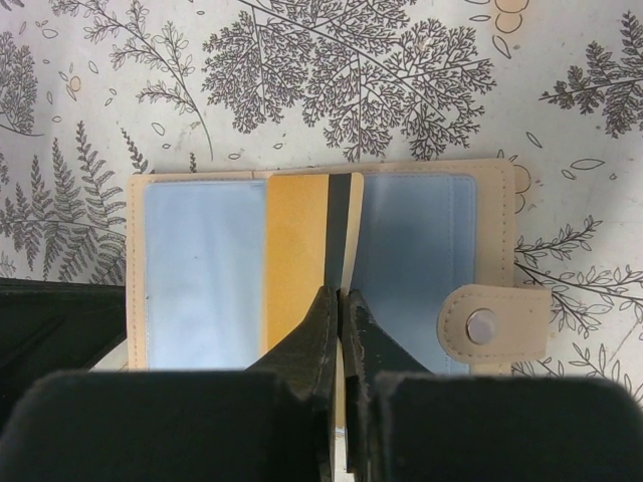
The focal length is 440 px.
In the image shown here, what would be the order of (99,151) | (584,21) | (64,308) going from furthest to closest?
1. (99,151)
2. (64,308)
3. (584,21)

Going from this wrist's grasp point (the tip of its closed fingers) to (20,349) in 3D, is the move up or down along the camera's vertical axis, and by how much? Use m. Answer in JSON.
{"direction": "down", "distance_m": 0.022}

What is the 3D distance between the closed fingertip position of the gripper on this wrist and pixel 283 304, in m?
0.03

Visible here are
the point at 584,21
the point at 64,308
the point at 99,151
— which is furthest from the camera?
the point at 99,151

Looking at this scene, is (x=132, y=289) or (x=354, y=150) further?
(x=132, y=289)

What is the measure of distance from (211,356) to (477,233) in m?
0.12

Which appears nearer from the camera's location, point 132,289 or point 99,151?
point 132,289

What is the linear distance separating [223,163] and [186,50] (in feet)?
0.17

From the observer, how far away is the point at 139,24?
0.670 feet

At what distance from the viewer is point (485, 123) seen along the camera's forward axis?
0.477 feet

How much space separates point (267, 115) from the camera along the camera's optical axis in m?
0.18

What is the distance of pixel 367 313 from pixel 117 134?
163 mm

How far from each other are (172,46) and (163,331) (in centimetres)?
12.6

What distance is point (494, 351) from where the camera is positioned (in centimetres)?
12.9

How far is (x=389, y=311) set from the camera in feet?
0.50

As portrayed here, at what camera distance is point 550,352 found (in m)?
0.14

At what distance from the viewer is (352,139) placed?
165 millimetres

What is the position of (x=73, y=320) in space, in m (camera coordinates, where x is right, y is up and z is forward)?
(-0.102, -0.033, 0.184)

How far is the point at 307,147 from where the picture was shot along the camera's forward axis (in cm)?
17.3

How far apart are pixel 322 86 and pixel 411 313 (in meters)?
0.09

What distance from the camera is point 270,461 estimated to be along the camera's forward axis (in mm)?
33

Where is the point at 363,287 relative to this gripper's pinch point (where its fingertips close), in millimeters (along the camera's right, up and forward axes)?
(8, 3, 4)

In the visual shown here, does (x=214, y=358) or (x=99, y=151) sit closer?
(x=214, y=358)

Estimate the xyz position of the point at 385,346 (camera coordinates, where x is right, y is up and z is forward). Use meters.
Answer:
(0.014, -0.022, 0.091)

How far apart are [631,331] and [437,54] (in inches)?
4.41

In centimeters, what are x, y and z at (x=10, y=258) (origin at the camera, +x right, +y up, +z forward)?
(-17.3, -1.0, 25.0)

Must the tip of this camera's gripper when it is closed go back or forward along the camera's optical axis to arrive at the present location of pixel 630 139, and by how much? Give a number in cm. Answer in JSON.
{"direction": "back", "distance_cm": 2.1}
